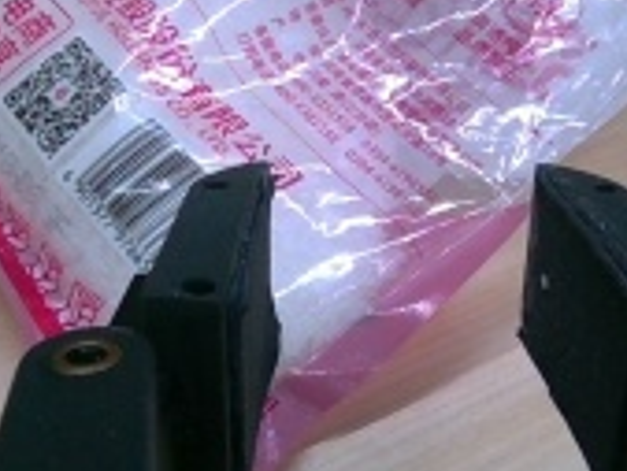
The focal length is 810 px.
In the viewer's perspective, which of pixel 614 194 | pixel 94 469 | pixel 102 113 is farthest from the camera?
pixel 102 113

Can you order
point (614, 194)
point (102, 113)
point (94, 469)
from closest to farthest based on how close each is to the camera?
point (94, 469) < point (614, 194) < point (102, 113)

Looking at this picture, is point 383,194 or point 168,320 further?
point 383,194

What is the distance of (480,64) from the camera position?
7.56 inches

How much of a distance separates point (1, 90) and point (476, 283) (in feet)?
0.376

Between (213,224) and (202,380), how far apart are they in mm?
20

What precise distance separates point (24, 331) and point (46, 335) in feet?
0.038

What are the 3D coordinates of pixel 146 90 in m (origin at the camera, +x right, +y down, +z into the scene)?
(-0.035, -0.030, 0.170)

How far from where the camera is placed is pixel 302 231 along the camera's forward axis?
0.162 metres

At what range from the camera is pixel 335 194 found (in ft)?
0.551

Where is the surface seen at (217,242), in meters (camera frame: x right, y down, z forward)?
(-0.010, 0.001, 0.088)

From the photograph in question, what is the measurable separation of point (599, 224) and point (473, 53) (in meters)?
0.111

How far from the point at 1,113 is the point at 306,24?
71 millimetres

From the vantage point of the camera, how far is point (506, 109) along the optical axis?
187mm

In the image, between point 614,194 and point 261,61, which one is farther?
point 261,61

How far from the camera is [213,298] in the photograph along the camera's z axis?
0.078 meters

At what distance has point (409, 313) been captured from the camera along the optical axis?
0.158 meters

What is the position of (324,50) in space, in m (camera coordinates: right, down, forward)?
(0.003, -0.044, 0.192)

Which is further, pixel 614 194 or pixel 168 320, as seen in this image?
pixel 614 194

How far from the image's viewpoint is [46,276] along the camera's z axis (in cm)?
16.4

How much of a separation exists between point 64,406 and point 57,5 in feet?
0.454

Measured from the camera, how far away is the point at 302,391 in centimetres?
15.4

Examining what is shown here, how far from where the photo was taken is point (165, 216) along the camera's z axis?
0.157 metres
